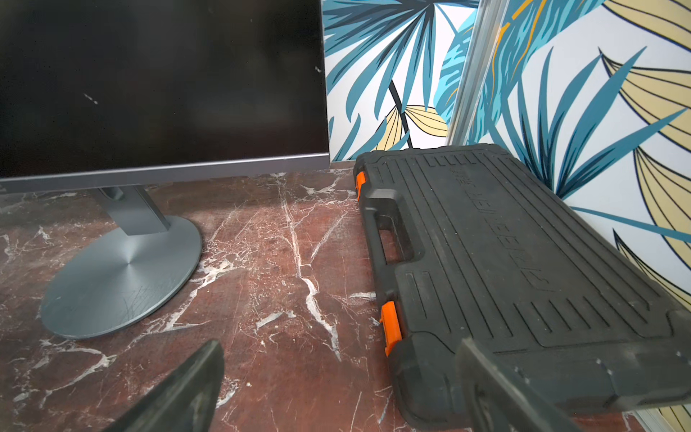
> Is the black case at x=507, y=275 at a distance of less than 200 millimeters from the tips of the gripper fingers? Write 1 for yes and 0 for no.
0
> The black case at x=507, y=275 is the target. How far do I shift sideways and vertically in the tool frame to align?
right: 174 millimeters; down: 80 millimeters
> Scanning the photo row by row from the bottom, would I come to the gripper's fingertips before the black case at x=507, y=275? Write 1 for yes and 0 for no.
1
